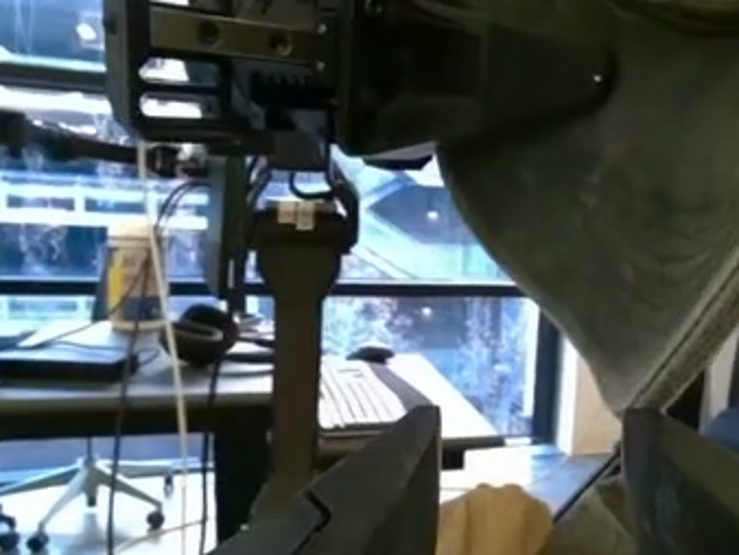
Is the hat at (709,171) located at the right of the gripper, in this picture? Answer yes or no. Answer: Yes
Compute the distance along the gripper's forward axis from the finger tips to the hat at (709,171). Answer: About 0.055 m, forward only.
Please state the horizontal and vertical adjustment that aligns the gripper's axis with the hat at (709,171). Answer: The gripper should go 0.040 m to the right and 0.032 m up.
